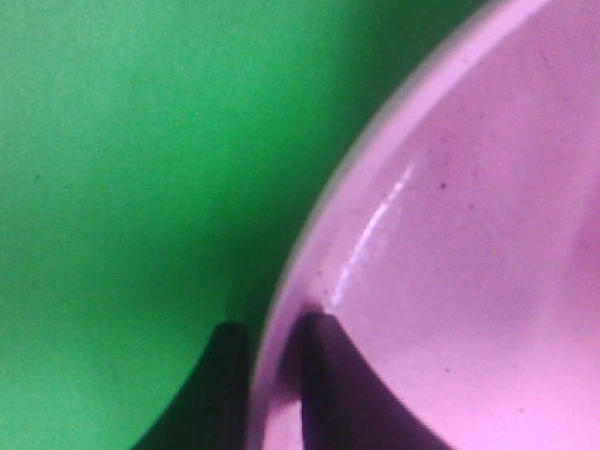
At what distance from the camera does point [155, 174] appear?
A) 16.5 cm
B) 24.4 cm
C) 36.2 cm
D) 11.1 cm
D) 11.1 cm
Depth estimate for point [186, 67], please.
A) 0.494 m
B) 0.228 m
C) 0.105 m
C) 0.105 m
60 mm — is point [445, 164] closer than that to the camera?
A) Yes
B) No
B) No
